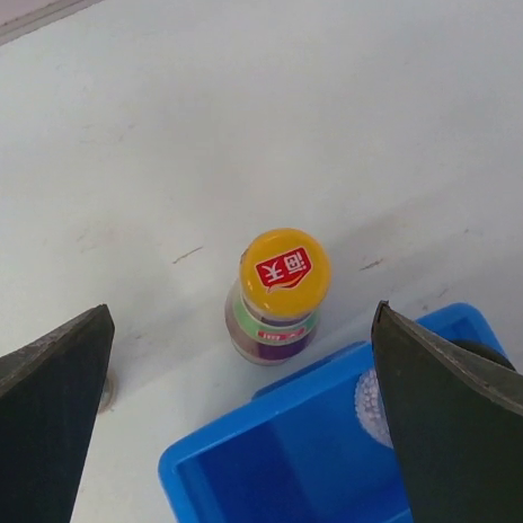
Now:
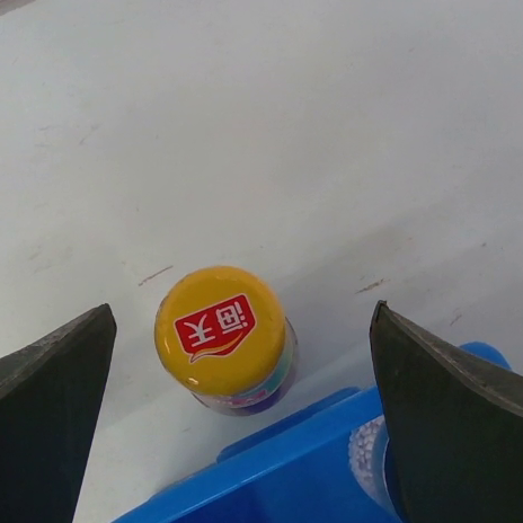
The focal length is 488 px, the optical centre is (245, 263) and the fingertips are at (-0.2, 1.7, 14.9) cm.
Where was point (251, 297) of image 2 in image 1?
[308, 249]
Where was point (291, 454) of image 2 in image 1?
[307, 395]
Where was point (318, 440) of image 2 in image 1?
[330, 383]
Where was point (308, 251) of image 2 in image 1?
[317, 233]
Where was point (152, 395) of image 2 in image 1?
[187, 357]
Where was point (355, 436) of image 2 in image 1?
[361, 386]
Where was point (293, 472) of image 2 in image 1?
[307, 414]
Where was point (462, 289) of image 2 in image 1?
[449, 267]
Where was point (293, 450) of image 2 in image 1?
[309, 391]
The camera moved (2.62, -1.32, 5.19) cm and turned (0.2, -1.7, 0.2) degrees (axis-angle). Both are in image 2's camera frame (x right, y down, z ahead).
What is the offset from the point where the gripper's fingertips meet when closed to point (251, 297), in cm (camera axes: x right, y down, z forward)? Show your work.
In image 1: (308, 249)
Lens distortion: small
Corrected for the turn = (308, 249) rotated by (-0.2, 1.7, -0.2) degrees = (323, 250)
Shift in x = 323 - 251 = 72 px
Pixels from centre = 323 - 245 = 78 px
Depth = (focal length * move right - pixels from centre * move ahead) / shift = (488 * 2.62 - 78 * 5.19) / 72 = (1278.56 - 404.82) / 72 = 873.74 / 72 = 12.1 cm
Right of the camera = (x - centre x) * depth / focal length = (251 - 245) * 12.1 / 488 = 0.1 cm
Down from the camera = (y - centre y) * depth / focal length = (297 - 263) * 12.1 / 488 = 0.8 cm
Offset = (right, down, depth) - fingertips = (0.1, 0.8, 12.1) - (-0.2, 1.7, 14.9) = (0.3, -0.9, -2.8) cm
Between the fingers? no
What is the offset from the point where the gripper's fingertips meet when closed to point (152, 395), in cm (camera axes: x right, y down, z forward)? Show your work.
In image 1: (187, 357)
Lens distortion: small
Corrected for the turn = (187, 357) rotated by (-0.2, 1.7, -0.2) degrees = (202, 359)
Shift in x = 202 - 152 = 50 px
Pixels from centre = 202 - 245 = -43 px
Depth = (focal length * move right - pixels from centre * move ahead) / shift = (488 * 2.62 - (-43) * 5.19) / 50 = (1278.56 - (-223.17)) / 50 = 1501.73 / 50 = 30.0 cm
Right of the camera = (x - centre x) * depth / focal length = (152 - 245) * 30.0 / 488 = -5.7 cm
Down from the camera = (y - centre y) * depth / focal length = (395 - 263) * 30.0 / 488 = 8.1 cm
Offset = (right, down, depth) - fingertips = (-5.7, 8.1, 30.0) - (-0.2, 1.7, 14.9) = (-5.5, 6.4, 15.1) cm
Between the fingers? no
